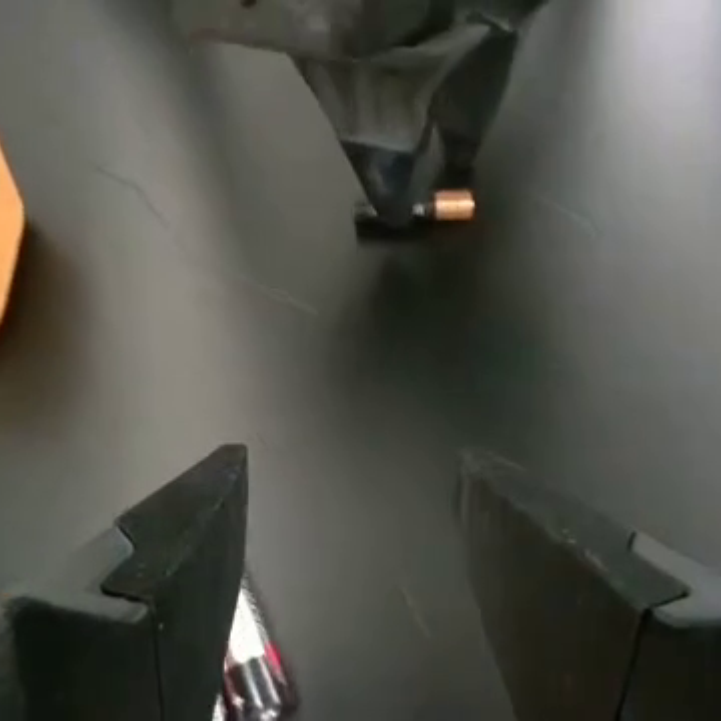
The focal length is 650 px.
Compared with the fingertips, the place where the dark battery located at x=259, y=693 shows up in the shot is lower.
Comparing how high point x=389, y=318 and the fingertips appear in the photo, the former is higher.
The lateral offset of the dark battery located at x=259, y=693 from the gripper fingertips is 0.02 m left.
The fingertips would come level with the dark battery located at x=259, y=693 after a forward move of 0.04 m.
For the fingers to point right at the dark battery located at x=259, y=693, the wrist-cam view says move down.
